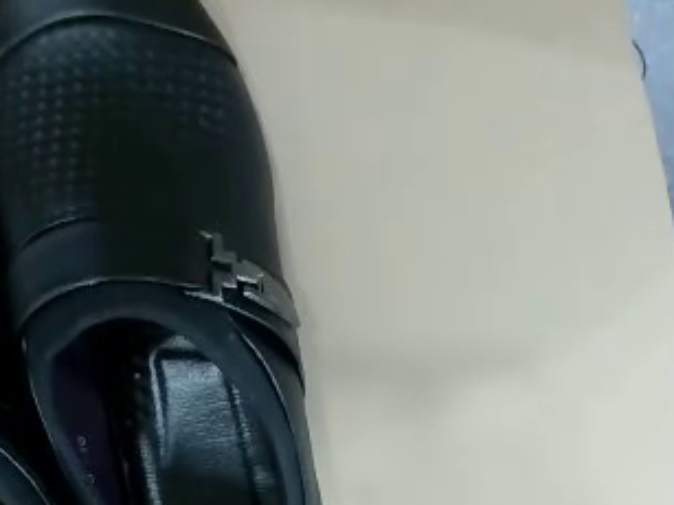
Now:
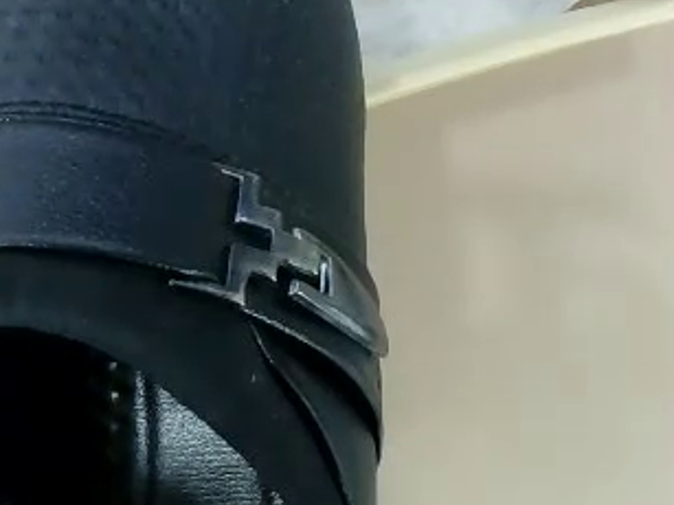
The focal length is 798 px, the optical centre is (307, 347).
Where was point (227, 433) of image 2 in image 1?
on the gripper
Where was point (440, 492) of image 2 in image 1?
hidden
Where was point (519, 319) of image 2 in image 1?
[275, 70]
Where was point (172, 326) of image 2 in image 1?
on the gripper
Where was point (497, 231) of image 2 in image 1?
out of view
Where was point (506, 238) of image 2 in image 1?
out of view
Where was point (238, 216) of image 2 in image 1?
on the gripper
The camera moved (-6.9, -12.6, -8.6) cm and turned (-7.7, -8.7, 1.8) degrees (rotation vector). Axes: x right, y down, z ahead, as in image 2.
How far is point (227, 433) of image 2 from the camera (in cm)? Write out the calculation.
In image 1: it moves with the camera, so can't triangulate
Depth by eye ≈ 9.6 cm
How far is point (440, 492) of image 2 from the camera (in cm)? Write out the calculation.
In image 1: hidden, so can't triangulate
Depth by eye ≈ 38.1 cm
